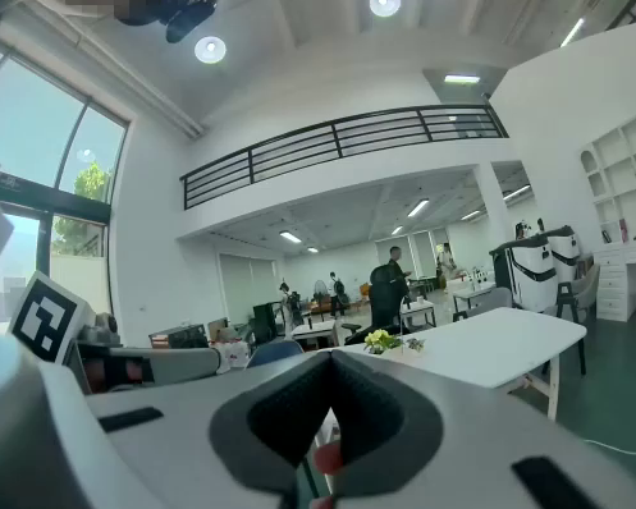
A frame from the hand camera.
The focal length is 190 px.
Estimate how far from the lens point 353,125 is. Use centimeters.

Somewhere near 280.8 centimeters.

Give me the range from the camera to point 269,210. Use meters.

The camera is 2.907 meters from point 269,210.

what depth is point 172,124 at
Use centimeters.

303.9 centimeters.

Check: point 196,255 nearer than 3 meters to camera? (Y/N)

N

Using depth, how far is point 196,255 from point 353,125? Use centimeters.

My estimate is 376.0 centimeters.

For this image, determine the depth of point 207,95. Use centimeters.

Around 297.9 centimeters.

